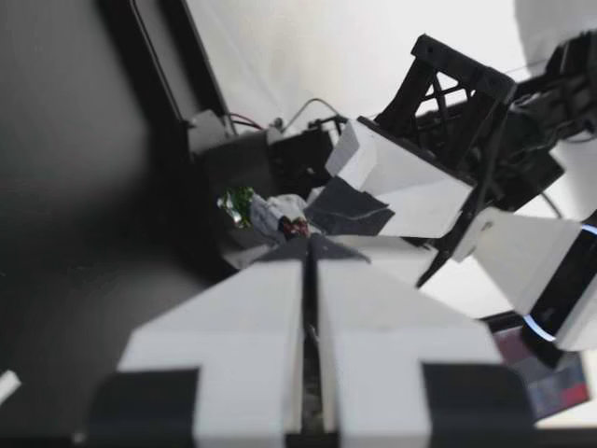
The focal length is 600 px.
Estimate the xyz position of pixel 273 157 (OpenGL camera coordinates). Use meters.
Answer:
(-0.047, 0.069, -0.644)

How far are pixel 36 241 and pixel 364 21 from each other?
0.731 metres

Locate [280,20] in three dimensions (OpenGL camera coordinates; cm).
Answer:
(-6.0, 32.6, -96.5)

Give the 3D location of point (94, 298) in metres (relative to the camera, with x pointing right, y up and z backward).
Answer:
(-0.159, -0.055, -0.425)

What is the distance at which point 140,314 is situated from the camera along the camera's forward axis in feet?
1.556

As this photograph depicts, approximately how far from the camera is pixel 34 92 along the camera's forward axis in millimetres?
432

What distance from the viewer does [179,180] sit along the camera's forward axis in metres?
0.614

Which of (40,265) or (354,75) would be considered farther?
(354,75)

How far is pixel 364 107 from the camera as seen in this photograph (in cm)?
104.6

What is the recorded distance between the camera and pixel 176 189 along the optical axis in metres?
0.610

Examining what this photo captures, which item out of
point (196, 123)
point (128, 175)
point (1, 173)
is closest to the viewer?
point (1, 173)

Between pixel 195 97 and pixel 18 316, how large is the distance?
444 millimetres

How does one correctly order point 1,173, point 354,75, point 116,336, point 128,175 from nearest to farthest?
point 1,173
point 116,336
point 128,175
point 354,75

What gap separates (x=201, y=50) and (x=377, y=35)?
343 mm

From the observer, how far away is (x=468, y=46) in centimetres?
100.0

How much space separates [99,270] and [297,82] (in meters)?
0.654

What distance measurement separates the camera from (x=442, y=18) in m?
0.980

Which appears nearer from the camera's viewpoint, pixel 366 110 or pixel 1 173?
pixel 1 173

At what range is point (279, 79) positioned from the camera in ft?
3.333

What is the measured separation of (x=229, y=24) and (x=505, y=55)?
462 mm

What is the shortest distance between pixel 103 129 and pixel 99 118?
0.033 ft

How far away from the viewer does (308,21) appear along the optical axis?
97.1cm
